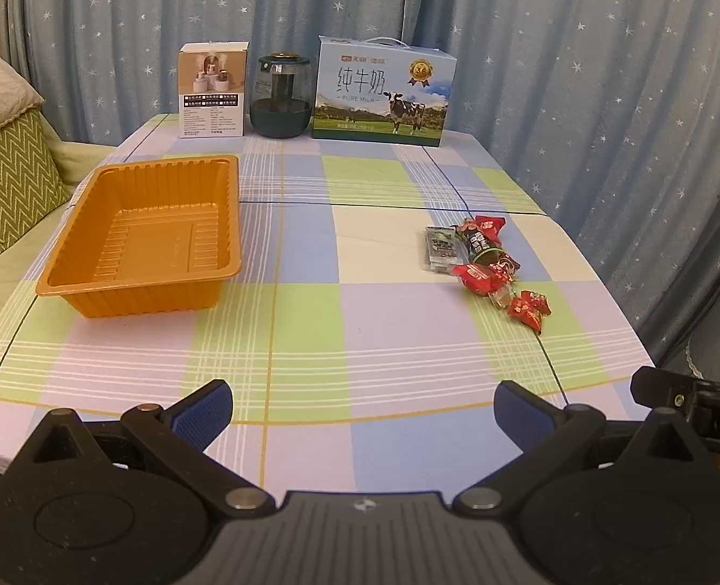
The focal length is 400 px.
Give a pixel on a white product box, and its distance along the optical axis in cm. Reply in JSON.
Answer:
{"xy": [212, 90], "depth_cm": 66.9}

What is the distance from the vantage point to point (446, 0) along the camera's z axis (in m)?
0.789

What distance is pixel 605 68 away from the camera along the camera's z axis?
766 mm

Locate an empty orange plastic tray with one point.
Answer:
(90, 280)

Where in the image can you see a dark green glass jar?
(281, 96)

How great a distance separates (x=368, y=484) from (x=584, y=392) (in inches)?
9.95

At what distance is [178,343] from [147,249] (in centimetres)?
16.7

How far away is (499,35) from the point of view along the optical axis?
2.625 feet

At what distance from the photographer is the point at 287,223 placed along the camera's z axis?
53.2 cm

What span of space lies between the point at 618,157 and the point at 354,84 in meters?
0.821

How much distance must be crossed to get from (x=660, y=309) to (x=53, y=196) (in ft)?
7.243

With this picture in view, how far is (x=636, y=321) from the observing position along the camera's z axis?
115.2 cm

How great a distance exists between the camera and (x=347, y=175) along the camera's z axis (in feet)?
2.158

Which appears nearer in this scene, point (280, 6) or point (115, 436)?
point (115, 436)

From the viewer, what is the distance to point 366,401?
13.59 inches

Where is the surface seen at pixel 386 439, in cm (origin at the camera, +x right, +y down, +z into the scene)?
(2.2, 12.2, 31.8)

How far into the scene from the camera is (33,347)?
315 millimetres

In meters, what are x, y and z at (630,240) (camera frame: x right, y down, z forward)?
(0.880, -0.166, 1.083)

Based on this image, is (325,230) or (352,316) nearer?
(352,316)

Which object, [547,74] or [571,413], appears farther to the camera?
[547,74]

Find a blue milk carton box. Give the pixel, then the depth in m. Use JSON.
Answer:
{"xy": [383, 92], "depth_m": 0.728}
